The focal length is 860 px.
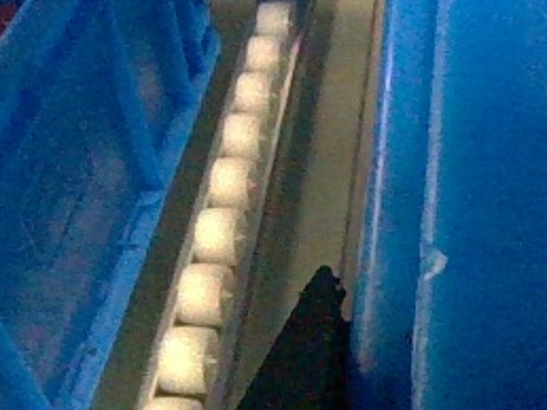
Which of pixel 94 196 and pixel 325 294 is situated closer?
pixel 325 294

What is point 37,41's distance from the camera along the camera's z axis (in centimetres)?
31.4

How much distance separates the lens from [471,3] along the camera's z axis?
7.3cm

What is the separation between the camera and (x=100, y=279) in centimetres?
40.4

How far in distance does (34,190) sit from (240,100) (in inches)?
8.05

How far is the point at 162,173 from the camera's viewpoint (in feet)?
1.482

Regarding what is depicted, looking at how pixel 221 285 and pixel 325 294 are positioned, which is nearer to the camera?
pixel 325 294

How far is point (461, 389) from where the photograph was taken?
0.228 feet

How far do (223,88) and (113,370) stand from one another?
7.77 inches

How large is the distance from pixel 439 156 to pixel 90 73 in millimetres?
311

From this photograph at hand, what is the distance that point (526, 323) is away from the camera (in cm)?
6.8

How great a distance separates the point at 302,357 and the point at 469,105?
0.095 ft

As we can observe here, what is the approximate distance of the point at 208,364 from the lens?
1.337 ft

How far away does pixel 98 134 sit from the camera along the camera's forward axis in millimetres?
385

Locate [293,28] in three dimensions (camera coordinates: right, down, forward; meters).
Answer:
(0.014, -0.117, 0.559)

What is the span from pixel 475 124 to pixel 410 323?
0.020 metres

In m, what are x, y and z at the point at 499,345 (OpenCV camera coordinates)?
(0.018, 0.011, 0.069)

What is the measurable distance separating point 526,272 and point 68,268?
1.045ft

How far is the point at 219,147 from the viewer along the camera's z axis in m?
0.503

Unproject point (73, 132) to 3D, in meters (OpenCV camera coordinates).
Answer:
(-0.079, -0.030, 0.356)
